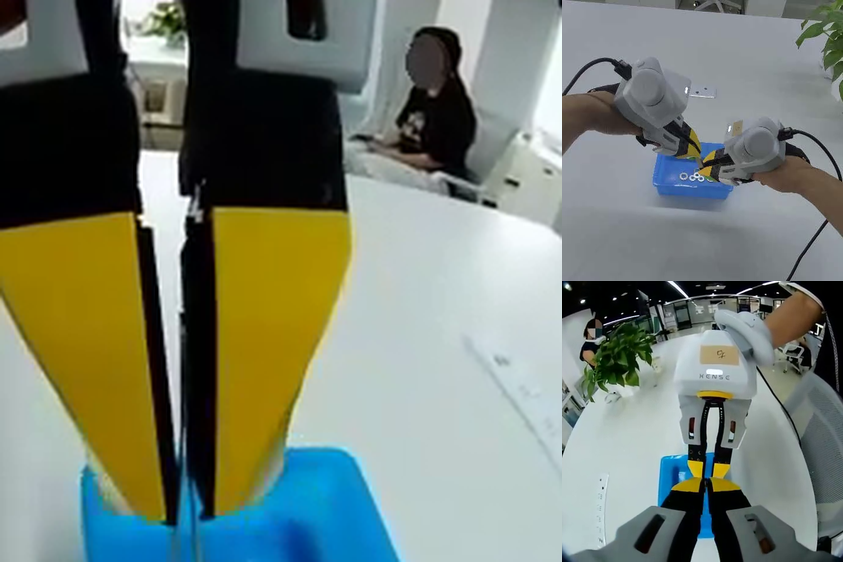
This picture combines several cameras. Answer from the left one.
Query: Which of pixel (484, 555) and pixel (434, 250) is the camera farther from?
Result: pixel (434, 250)
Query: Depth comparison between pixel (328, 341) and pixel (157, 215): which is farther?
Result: pixel (157, 215)
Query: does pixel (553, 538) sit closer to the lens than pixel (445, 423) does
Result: yes
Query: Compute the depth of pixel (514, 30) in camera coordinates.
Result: 3595 mm
